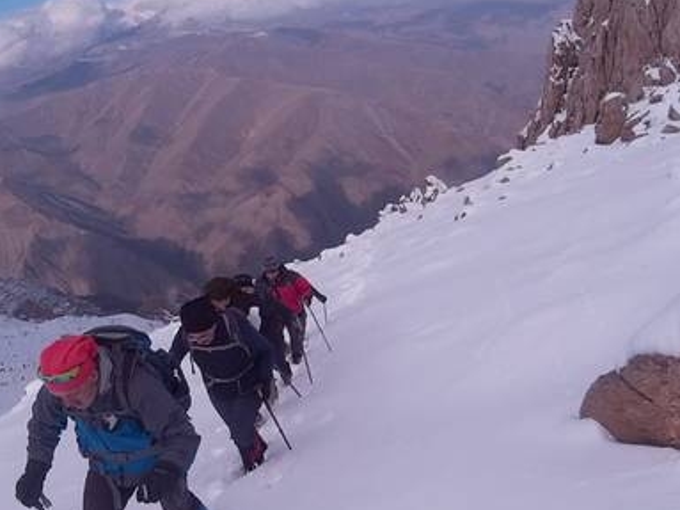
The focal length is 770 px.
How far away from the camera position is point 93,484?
6142 millimetres

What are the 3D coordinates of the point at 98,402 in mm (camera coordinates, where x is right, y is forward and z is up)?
(-1824, 5613, -1111)

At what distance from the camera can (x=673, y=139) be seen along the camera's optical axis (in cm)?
2317

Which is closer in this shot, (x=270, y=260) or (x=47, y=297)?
(x=270, y=260)

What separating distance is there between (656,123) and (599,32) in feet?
50.2

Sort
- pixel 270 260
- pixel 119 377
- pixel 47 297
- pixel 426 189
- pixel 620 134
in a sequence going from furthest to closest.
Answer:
pixel 47 297 → pixel 426 189 → pixel 620 134 → pixel 270 260 → pixel 119 377

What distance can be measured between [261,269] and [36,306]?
58.4 meters

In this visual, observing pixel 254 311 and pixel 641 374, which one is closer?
pixel 641 374

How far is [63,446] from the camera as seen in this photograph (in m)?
12.3

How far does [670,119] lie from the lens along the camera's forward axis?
26649mm

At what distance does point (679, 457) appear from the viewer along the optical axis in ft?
17.1

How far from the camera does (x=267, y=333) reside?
10645mm

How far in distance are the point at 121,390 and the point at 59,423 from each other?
2.75ft

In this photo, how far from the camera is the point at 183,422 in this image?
578cm

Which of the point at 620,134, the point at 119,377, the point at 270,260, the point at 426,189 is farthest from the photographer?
the point at 426,189

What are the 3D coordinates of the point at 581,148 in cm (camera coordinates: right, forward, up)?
(946, 3149, 415)

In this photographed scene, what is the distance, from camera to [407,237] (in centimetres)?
2396

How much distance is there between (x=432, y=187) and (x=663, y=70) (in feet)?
37.4

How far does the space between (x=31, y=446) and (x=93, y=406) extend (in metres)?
0.91

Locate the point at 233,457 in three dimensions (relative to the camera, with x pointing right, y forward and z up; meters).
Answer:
(-1.30, 9.13, -2.47)

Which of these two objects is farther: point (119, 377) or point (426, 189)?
point (426, 189)

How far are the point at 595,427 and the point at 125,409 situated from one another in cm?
358

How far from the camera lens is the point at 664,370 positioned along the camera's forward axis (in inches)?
217
